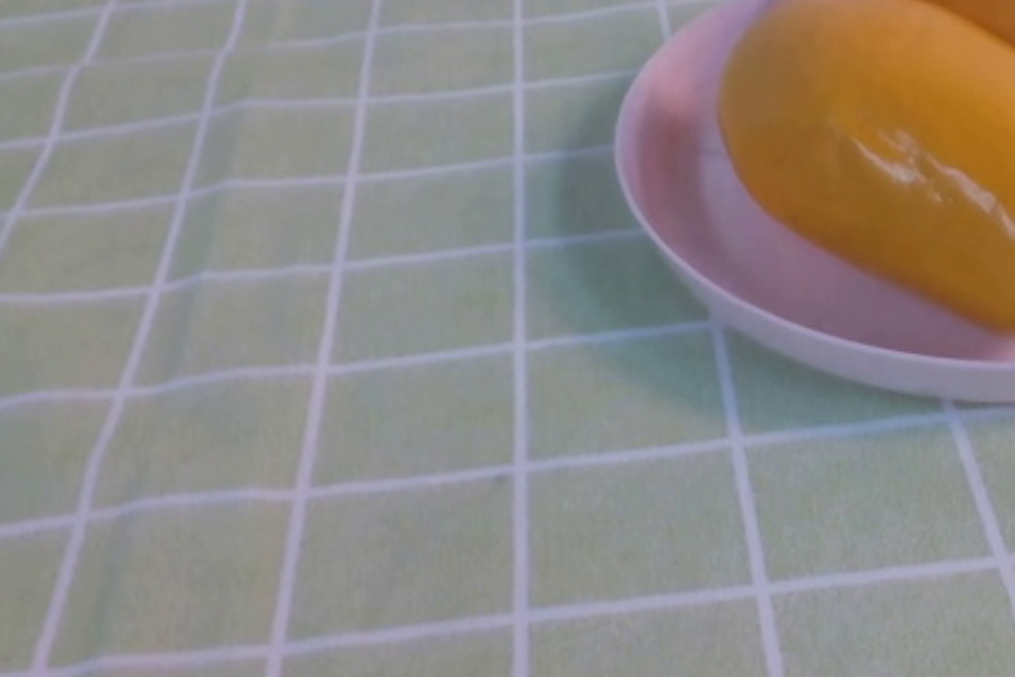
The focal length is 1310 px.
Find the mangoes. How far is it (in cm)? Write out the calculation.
Pixel: (939, 153)
Endpoints: (877, 273), (994, 39)
Size in pixels = √((994 − 877)² + (273 − 39)²) = 262 px
True size ≈ 6.1 cm
Distance = focal length × true size / size in pixels = 1310 × 6.1 / 262 = 30.5 cm
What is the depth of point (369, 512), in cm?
28.8
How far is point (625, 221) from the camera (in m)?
0.358
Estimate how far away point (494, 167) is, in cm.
38.3
